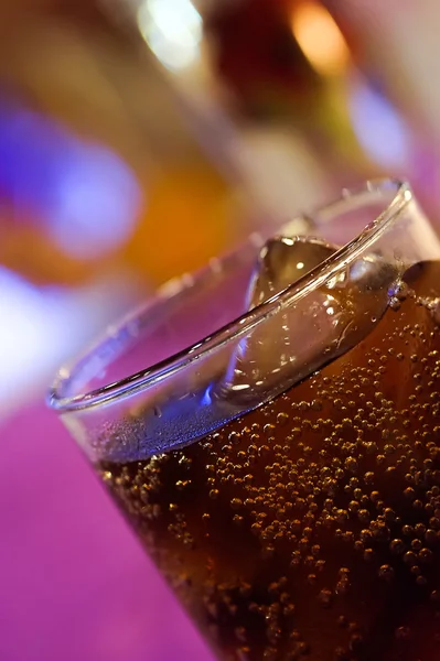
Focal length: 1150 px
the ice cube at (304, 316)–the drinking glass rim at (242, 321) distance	1.1 centimetres
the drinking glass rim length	6.9 centimetres
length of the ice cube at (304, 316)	3.5 centimetres
